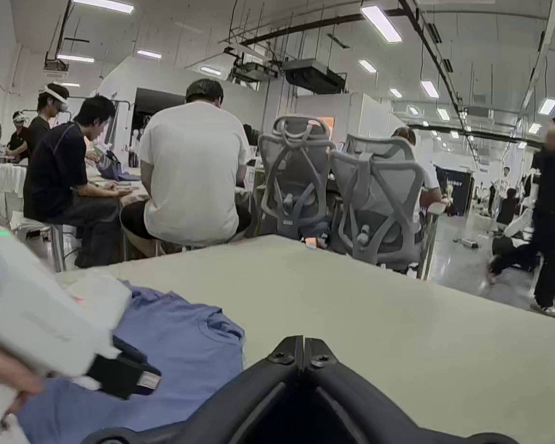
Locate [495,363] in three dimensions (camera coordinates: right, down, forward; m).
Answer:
(0.482, 0.327, 0.428)

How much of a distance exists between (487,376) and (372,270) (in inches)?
24.09

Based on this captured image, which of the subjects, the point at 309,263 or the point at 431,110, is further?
the point at 431,110

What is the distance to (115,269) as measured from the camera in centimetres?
76.8

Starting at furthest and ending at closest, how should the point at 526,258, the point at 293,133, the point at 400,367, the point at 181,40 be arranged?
the point at 181,40 → the point at 526,258 → the point at 293,133 → the point at 400,367

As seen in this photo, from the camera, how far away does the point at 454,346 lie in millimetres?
512

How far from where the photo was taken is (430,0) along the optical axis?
2258mm

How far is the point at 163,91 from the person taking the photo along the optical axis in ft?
19.512

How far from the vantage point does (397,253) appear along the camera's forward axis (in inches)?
53.08

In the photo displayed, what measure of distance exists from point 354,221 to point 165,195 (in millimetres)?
961

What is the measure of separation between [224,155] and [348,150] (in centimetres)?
60.9

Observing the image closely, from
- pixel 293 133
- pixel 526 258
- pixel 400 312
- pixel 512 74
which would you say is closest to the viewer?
pixel 400 312

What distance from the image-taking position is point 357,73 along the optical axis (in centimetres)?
682.0

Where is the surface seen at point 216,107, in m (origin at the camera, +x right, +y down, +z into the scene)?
(-0.288, -0.523, 1.176)

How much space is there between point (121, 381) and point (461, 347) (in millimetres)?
667

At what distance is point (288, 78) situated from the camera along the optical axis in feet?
21.569

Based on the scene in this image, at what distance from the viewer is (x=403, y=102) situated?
701.6cm

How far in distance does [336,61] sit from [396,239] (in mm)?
7112

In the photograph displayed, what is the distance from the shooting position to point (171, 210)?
114.8cm

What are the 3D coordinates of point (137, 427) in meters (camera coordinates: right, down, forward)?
(-0.206, 0.285, 0.284)

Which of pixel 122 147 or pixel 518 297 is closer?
pixel 518 297

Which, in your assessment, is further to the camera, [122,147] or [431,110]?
[431,110]

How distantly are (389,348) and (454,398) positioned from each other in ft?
0.614
